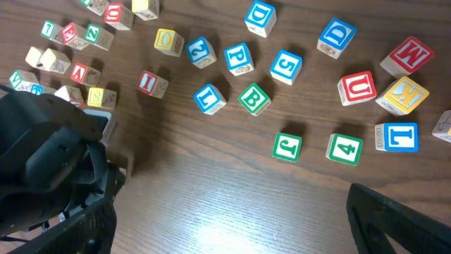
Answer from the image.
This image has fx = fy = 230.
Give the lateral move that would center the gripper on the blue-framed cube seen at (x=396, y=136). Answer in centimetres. Right: 18.3 cm.
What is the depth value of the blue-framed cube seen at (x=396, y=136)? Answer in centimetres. Around 24.0 cm.
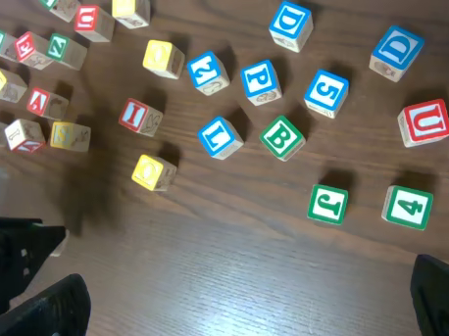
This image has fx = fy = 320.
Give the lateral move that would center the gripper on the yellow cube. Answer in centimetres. Left: 8.9 cm.
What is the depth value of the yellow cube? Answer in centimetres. Around 32.8 cm.
